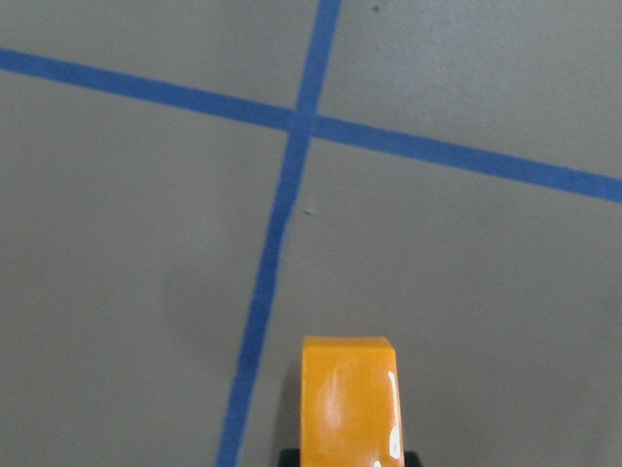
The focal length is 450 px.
What's the distance from my viewpoint to the spot at (43, 287)? Give it in centimetres.
20.4 cm

depth from camera for the spot at (489, 134)
Give it in centimetres.
19.6 cm

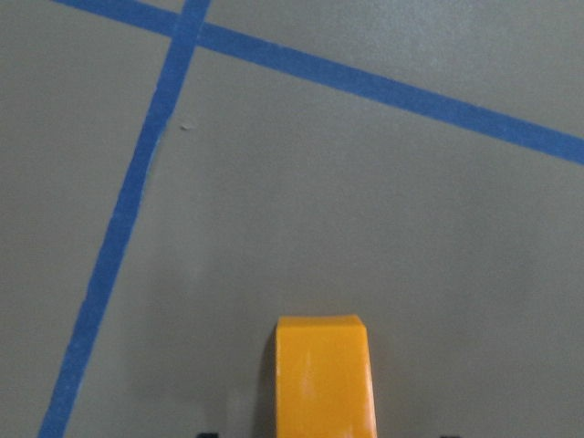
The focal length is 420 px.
What's the distance from my viewpoint to the spot at (284, 91)? Give it in centimetres.
16.8 cm

depth from camera for the spot at (256, 219)
Give it in centimetres.
16.7 cm

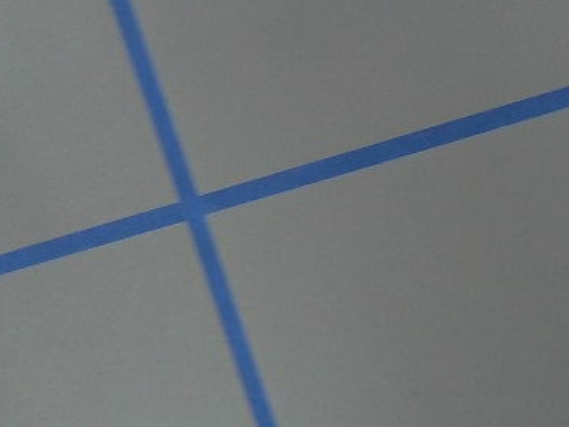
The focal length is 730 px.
What's the distance from my viewpoint to the spot at (153, 343)? Give it in centimetres.
37.8 cm

depth from camera for the spot at (277, 258)
Give it in centimetres.
36.7 cm

